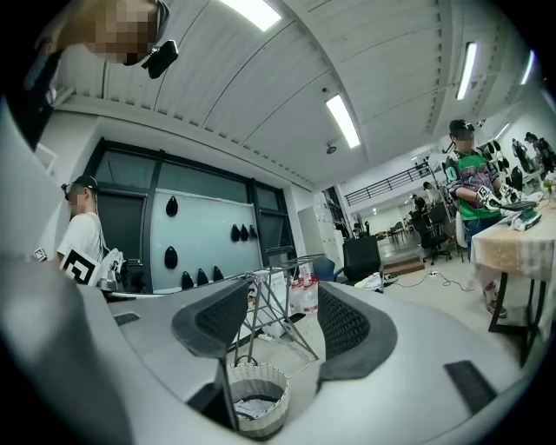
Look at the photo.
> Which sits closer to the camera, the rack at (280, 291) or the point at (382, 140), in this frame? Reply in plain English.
The rack at (280, 291) is closer to the camera.
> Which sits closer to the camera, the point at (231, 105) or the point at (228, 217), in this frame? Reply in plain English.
The point at (231, 105) is closer to the camera.
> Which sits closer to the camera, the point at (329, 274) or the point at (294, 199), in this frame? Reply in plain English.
The point at (329, 274) is closer to the camera.
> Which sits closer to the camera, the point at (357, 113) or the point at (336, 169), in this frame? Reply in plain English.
The point at (357, 113) is closer to the camera.
